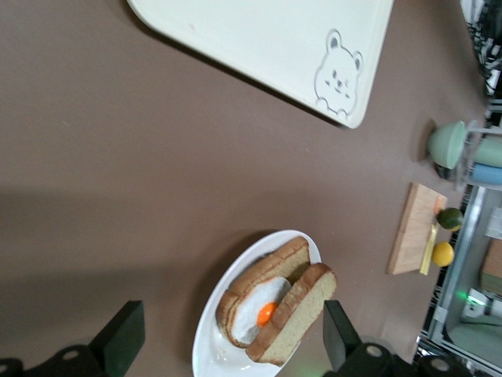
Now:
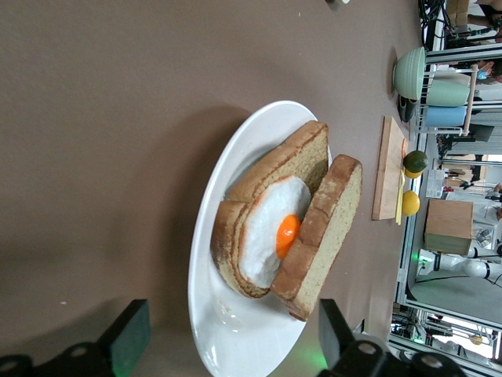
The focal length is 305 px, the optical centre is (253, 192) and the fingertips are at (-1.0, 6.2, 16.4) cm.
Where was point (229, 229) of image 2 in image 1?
[225, 312]
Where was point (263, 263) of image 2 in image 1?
[247, 331]
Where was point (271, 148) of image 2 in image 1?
[266, 254]
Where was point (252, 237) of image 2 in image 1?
[239, 317]
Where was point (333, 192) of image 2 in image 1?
[298, 295]
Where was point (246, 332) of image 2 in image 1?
[235, 368]
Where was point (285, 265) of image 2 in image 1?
[258, 337]
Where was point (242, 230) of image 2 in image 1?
[234, 312]
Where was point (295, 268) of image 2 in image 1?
[262, 341]
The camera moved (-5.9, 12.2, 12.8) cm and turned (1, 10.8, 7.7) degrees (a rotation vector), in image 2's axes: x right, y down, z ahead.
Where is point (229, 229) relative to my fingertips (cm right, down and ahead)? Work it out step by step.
In image 1: (225, 312)
Lens distortion: small
Corrected for the turn = (225, 312) rotated by (-1, -10.8, -7.7) degrees = (183, 329)
Disparity in y = 329 - 229 = 100 px
Pixels from centre = 329 - 192 = 137 px
Depth = (focal length · move down - pixels from centre · move ahead) / disparity = (305 · 12.2 - 137 · 12.8) / 100 = (3721 - 1753.6) / 100 = 1967.4 / 100 = 19.7 cm
Right of the camera = (x - centre x) · depth / focal length = (229 - 253) · 19.7 / 305 = -1.6 cm
Down from the camera = (y - centre y) · depth / focal length = (229 - 192) · 19.7 / 305 = 2.4 cm
Offset = (right, down, depth) - fingertips = (-1.6, 2.4, 19.7) - (-1.0, 6.2, 16.4) = (-0.6, -3.8, 3.3) cm
Between the fingers? no
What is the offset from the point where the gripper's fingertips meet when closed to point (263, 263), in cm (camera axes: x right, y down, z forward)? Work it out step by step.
In image 1: (247, 331)
Lens distortion: small
Corrected for the turn = (247, 331) rotated by (-1, -10.8, -7.7) degrees = (208, 343)
Disparity in y = 343 - 263 = 80 px
Pixels from centre = 343 - 192 = 151 px
Depth = (focal length · move down - pixels from centre · move ahead) / disparity = (305 · 12.2 - 151 · 12.8) / 80 = (3721 - 1932.8) / 80 = 1788.2 / 80 = 22.4 cm
Right of the camera = (x - centre x) · depth / focal length = (263 - 253) · 22.4 / 305 = 0.7 cm
Down from the camera = (y - centre y) · depth / focal length = (263 - 192) · 22.4 / 305 = 5.2 cm
Offset = (right, down, depth) - fingertips = (0.7, 5.2, 22.4) - (-1.0, 6.2, 16.4) = (1.7, -1.0, 6.0) cm
Between the fingers? no
